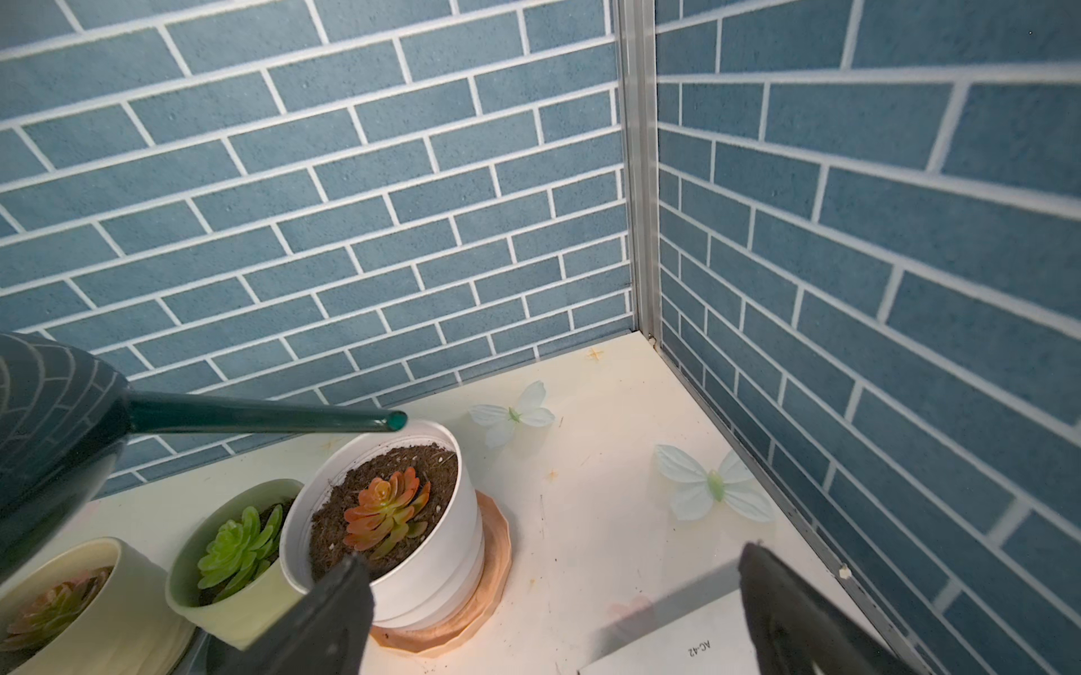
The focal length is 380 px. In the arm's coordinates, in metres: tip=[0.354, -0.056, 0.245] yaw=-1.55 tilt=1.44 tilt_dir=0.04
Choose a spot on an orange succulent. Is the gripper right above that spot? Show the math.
Orange succulent: pixel (383, 511)
Where the gripper would land: below the picture
Offset right in the picture: about -0.147 m
Offset up in the picture: about 0.118 m
Picture right, in the arm's axes = (cos(yaw), sin(yaw)) = (cos(-1.55), sin(-1.55)) = (0.021, -1.000)
Picture up, in the arm's axes = (-sin(yaw), cos(yaw)) = (1.000, 0.021)
Move = offset right * picture right + offset up * picture up = -0.147 * (0.021, -1.000) + 0.118 * (1.000, 0.021) = (0.115, 0.149) m
Goal = tip + move = (0.354, -0.056) + (0.115, 0.149) = (0.469, 0.093) m
Length of the move = sqrt(0.115^2 + 0.149^2) = 0.188 m
Lined up (within 0.02 m)? 0.188 >= 0.02, so no
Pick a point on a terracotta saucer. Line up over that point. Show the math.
Terracotta saucer: pixel (496, 563)
Where the gripper would land: below the picture
Offset right in the picture: about -0.090 m
Offset up in the picture: about 0.128 m
Picture right, in the arm's axes = (cos(yaw), sin(yaw)) = (cos(-1.55), sin(-1.55)) = (0.021, -1.000)
Picture up, in the arm's axes = (-sin(yaw), cos(yaw)) = (1.000, 0.021)
Move = offset right * picture right + offset up * picture up = -0.090 * (0.021, -1.000) + 0.128 * (1.000, 0.021) = (0.126, 0.093) m
Goal = tip + move = (0.354, -0.056) + (0.126, 0.093) = (0.480, 0.037) m
Length of the move = sqrt(0.126^2 + 0.093^2) = 0.157 m
Lined up before the move (within 0.02 m)? 0.157 >= 0.02, so no
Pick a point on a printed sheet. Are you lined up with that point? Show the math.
Printed sheet: pixel (672, 643)
Where the gripper would land: below the picture
Offset right in the picture: about 0.041 m
Offset up in the picture: about 0.053 m
Picture right, in the arm's axes = (cos(yaw), sin(yaw)) = (cos(-1.55), sin(-1.55)) = (0.021, -1.000)
Picture up, in the arm's axes = (-sin(yaw), cos(yaw)) = (1.000, 0.021)
Move = offset right * picture right + offset up * picture up = 0.041 * (0.021, -1.000) + 0.053 * (1.000, 0.021) = (0.054, -0.040) m
Goal = tip + move = (0.354, -0.056) + (0.054, -0.040) = (0.408, -0.096) m
Length of the move = sqrt(0.054^2 + (-0.040)^2) = 0.067 m
Lined up (within 0.02 m)? 0.067 >= 0.02, so no
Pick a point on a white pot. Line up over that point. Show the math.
White pot: pixel (445, 561)
Where the gripper would land: below the picture
Offset right in the picture: about -0.099 m
Offset up in the picture: about 0.089 m
Picture right, in the arm's axes = (cos(yaw), sin(yaw)) = (cos(-1.55), sin(-1.55)) = (0.021, -1.000)
Picture up, in the arm's axes = (-sin(yaw), cos(yaw)) = (1.000, 0.021)
Move = offset right * picture right + offset up * picture up = -0.099 * (0.021, -1.000) + 0.089 * (1.000, 0.021) = (0.087, 0.101) m
Goal = tip + move = (0.354, -0.056) + (0.087, 0.101) = (0.441, 0.045) m
Length of the move = sqrt(0.087^2 + 0.101^2) = 0.133 m
Lined up before the move (within 0.02 m)? 0.133 >= 0.02, so no
